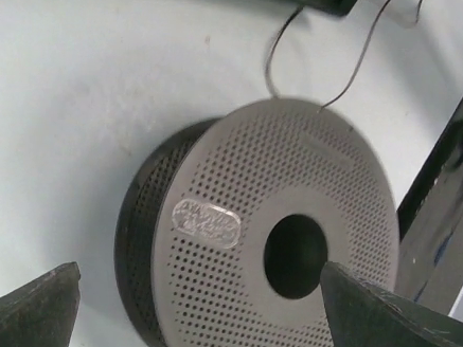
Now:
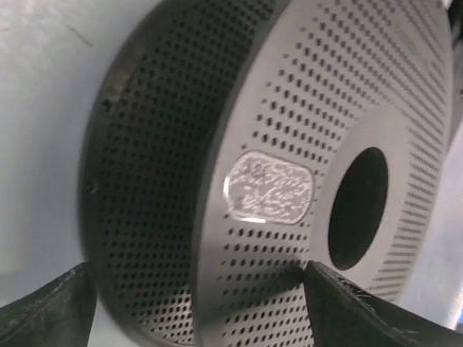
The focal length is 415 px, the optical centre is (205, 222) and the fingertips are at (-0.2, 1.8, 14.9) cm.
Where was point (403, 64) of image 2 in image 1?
[318, 163]
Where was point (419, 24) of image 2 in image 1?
[329, 140]
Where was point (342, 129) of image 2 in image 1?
[263, 196]
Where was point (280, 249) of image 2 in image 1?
[215, 260]
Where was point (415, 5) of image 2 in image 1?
[322, 130]
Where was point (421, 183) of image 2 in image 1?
[368, 250]
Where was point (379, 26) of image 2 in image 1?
[288, 141]
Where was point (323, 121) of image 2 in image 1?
[244, 189]
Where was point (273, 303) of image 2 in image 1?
[213, 296]
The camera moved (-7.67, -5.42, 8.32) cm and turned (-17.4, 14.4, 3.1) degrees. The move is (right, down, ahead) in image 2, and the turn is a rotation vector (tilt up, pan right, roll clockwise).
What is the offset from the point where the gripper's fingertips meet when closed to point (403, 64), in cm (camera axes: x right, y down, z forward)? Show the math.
In image 1: (318, 163)
Lens distortion: small
Corrected for the turn = (318, 163) rotated by (17.4, -14.4, -3.1) degrees = (209, 25)
Parallax in x = 209 - 403 = -194 px
Pixels from centre = 209 - 205 = 4 px
Depth = (focal length * move right - pixels from centre * move ahead) / parallax = (415 * (-7.67) - 4 * 8.32) / (-194) = (-3183.05 - 33.28) / (-194) = -3216.33 / (-194) = 16.6 cm
Right of the camera ~ 8.0 cm
Down from the camera ~ -6.4 cm
From the fingertips = (right, down, depth) - fingertips = (8.0, -6.4, 16.6) - (-0.2, 1.8, 14.9) = (8.2, -8.2, 1.7) cm
Between the fingers? no
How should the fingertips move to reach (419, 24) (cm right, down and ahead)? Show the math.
In image 1: (329, 140)
Lens distortion: small
Corrected for the turn = (329, 140) rotated by (17.4, -14.4, -3.1) degrees = (220, -2)
Parallax in x = 220 - 419 = -199 px
Pixels from centre = 220 - 205 = 15 px
Depth = (focal length * move right - pixels from centre * move ahead) / parallax = (415 * (-7.67) - 15 * 8.32) / (-199) = (-3183.05 - 124.8) / (-199) = -3307.85 / (-199) = 16.6 cm
Right of the camera ~ 8.7 cm
Down from the camera ~ -8.0 cm
From the fingertips = (right, down, depth) - fingertips = (8.7, -8.0, 16.6) - (-0.2, 1.8, 14.9) = (8.9, -9.8, 1.7) cm
Between the fingers? no
